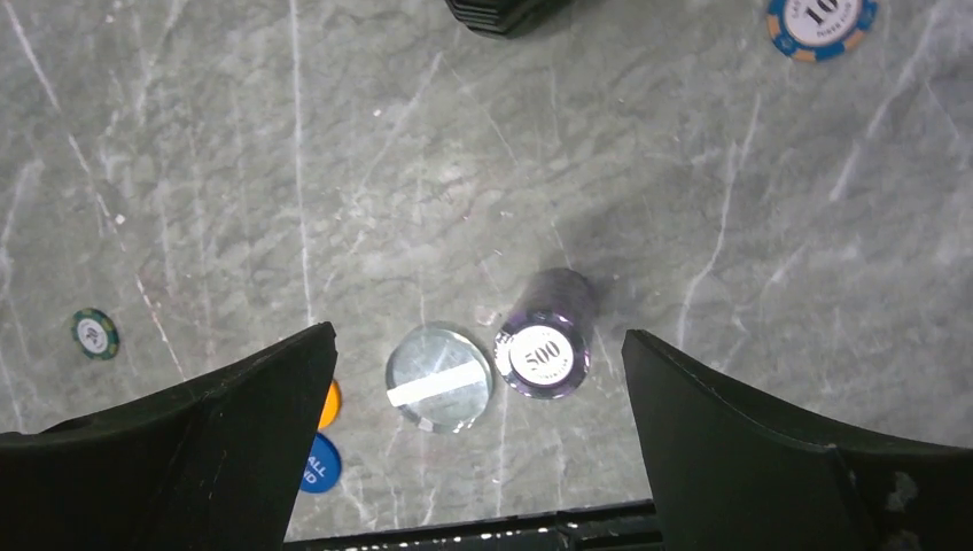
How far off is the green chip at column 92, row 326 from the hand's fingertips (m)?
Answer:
around 0.353 metres
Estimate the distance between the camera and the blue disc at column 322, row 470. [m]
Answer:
around 0.332 metres
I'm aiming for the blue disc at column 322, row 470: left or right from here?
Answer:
left
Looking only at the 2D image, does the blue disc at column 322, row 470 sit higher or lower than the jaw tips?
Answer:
lower
